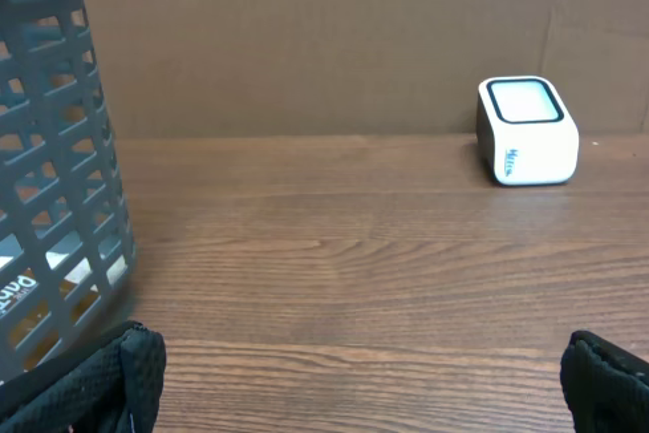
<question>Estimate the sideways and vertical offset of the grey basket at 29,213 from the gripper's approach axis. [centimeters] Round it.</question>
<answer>To center the grey basket at 29,213 on the tool axis, the gripper moves 17 cm to the left and 4 cm down.</answer>
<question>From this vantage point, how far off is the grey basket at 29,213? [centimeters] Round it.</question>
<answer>Roughly 22 cm from the viewpoint.</answer>
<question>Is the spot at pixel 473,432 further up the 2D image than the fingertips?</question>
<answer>No.</answer>
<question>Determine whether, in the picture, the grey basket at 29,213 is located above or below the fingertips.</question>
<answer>In the picture, the grey basket at 29,213 is above the fingertips.</answer>
